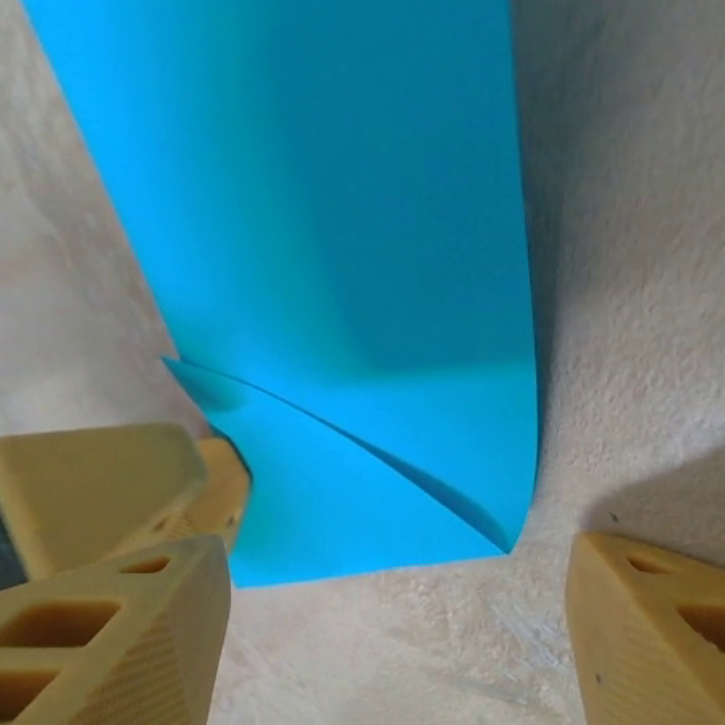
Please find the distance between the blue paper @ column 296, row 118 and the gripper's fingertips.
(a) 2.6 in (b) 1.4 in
(a) 2.6 in

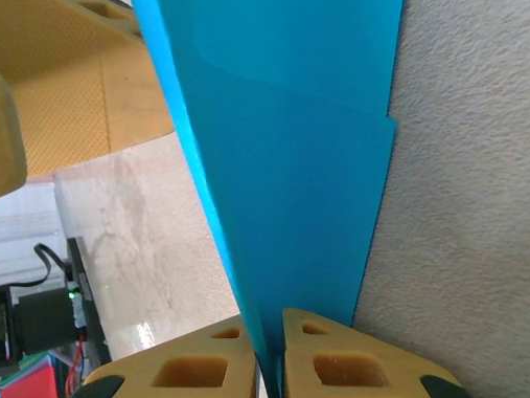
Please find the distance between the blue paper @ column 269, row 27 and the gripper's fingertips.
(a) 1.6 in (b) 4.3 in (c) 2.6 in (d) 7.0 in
(c) 2.6 in

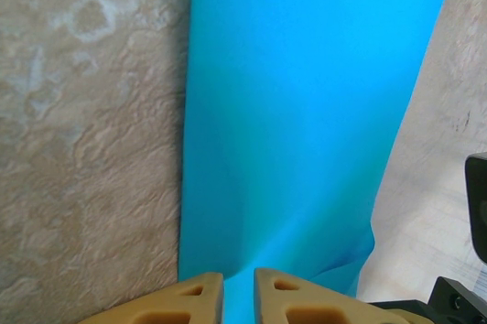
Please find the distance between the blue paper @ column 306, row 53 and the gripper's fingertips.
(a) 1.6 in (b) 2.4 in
(b) 2.4 in

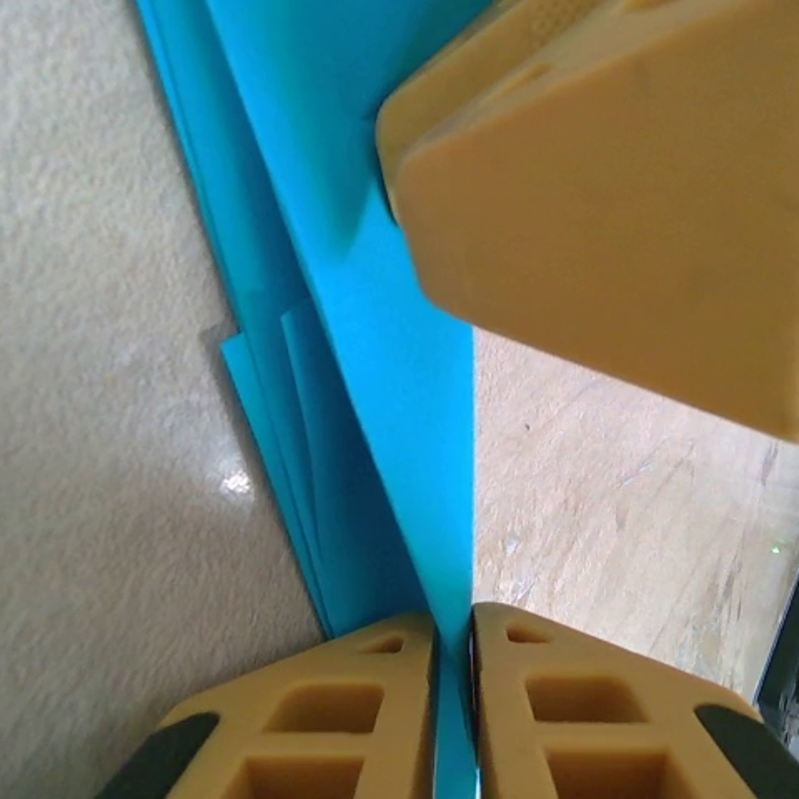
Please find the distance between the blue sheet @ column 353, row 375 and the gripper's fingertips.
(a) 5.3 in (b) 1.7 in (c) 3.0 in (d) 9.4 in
(b) 1.7 in

